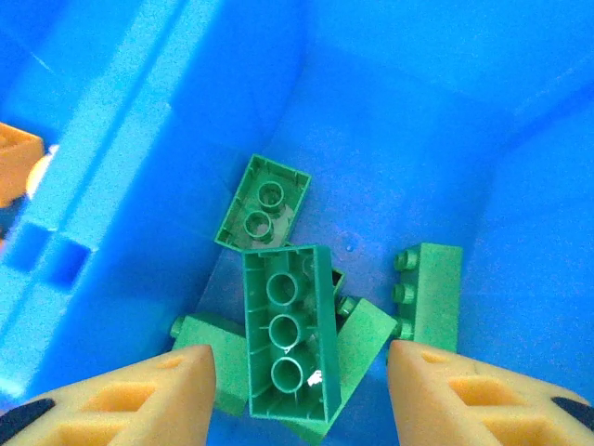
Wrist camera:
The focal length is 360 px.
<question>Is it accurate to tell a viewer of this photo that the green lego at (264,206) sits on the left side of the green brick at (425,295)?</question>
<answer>Yes.</answer>
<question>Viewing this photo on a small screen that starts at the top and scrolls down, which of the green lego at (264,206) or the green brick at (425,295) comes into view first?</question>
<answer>The green lego.</answer>
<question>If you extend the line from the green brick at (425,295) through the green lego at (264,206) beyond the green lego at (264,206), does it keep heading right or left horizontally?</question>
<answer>Left.</answer>
